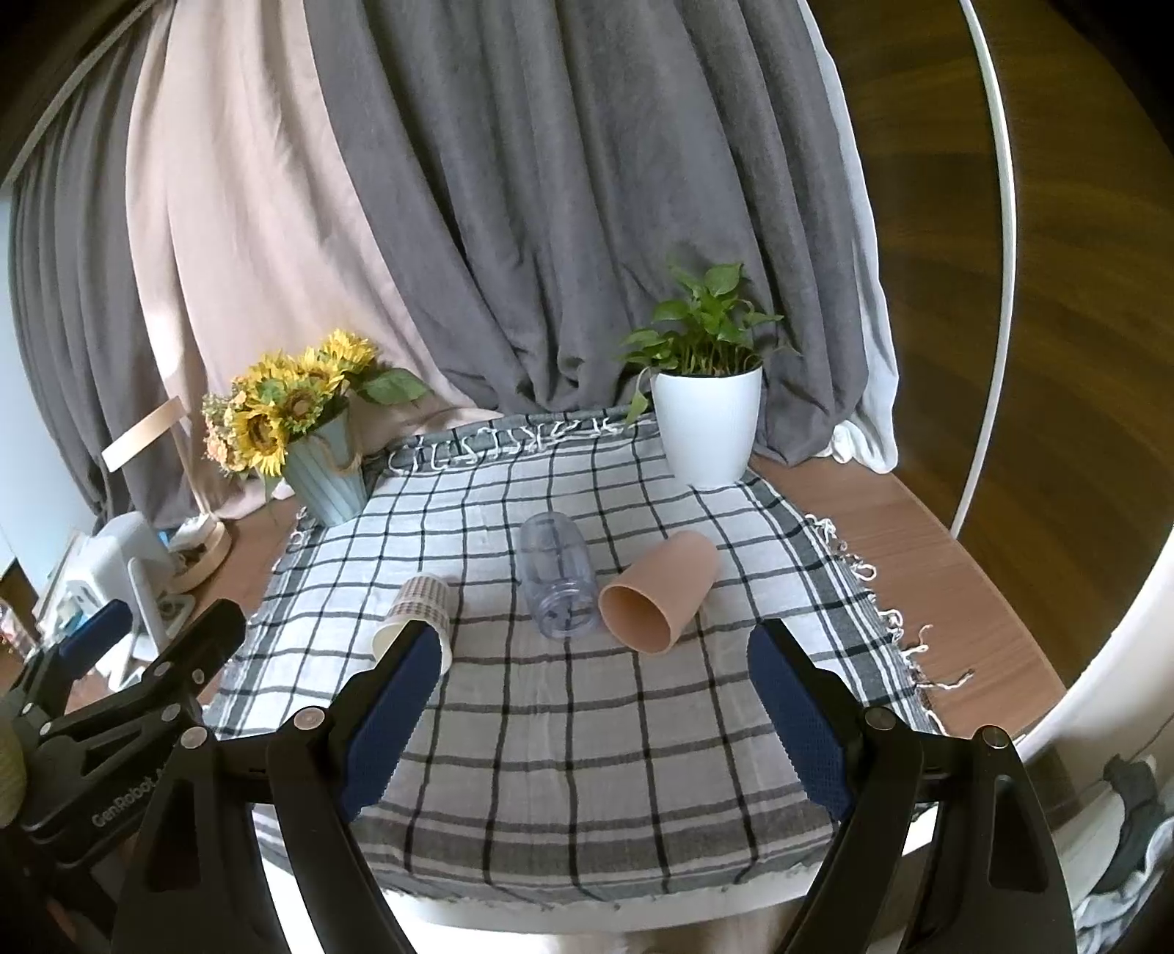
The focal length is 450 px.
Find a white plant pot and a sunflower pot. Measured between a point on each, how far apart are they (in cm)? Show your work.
White plant pot: pixel (706, 419), depth: about 50.5 cm
Sunflower pot: pixel (323, 461), depth: about 55.6 cm
Gap in the image plane: about 51.3 cm
Depth gap = 55.6 - 50.5 = 5.1 cm
Distance = sqrt(gap in the image plane^2 + depth gap^2) = sqrt(51.3^2 + 5.1^2) = 51.6 cm
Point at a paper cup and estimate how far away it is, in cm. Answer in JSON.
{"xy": [425, 597], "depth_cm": 39.1}
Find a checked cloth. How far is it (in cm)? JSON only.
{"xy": [572, 770], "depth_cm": 29.2}
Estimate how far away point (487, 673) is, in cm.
37.8
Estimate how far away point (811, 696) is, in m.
0.078
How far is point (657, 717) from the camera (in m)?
0.322
